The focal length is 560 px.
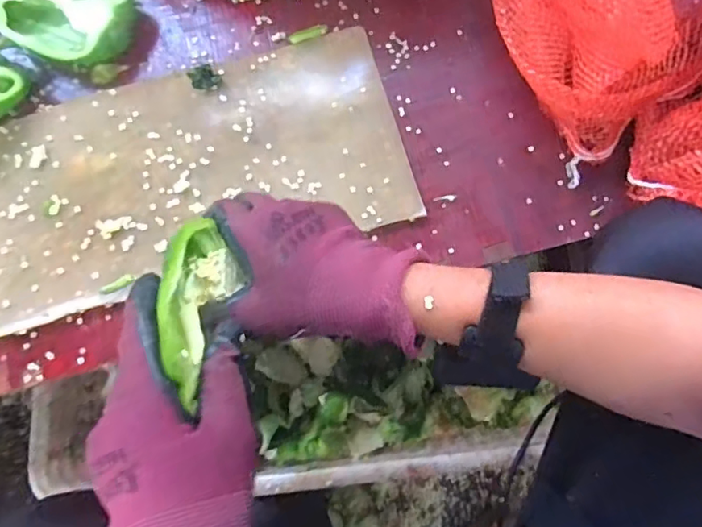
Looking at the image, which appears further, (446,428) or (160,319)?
(446,428)

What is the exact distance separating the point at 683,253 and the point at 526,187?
147 millimetres

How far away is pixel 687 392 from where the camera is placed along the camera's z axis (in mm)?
274

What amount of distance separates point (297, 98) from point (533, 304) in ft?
0.93

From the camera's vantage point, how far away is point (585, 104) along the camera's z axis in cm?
38.5

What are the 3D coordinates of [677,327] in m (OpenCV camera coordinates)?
(0.169, 0.033, 0.270)

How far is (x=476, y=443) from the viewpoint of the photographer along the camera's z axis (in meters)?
0.54

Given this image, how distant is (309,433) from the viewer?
54.2 centimetres

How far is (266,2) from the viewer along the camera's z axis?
0.51 metres

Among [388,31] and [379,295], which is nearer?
[379,295]

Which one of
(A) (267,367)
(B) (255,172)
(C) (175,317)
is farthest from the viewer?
(A) (267,367)

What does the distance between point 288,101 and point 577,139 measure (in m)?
0.25

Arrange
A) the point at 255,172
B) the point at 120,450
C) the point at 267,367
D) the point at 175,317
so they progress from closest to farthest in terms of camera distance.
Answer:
the point at 120,450 < the point at 175,317 < the point at 255,172 < the point at 267,367

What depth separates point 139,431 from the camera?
0.972ft

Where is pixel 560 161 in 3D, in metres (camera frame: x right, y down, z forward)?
(0.178, -0.086, 0.443)

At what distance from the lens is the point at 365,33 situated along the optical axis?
48.6 cm

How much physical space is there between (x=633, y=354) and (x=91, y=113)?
0.46 m

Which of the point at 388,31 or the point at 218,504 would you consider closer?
the point at 218,504

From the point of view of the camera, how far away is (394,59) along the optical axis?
1.575 feet

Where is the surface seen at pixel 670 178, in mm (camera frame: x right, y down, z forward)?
(240, -63, 381)

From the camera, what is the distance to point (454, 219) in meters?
0.45

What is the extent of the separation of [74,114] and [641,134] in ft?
1.54

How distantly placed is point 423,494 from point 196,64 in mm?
583
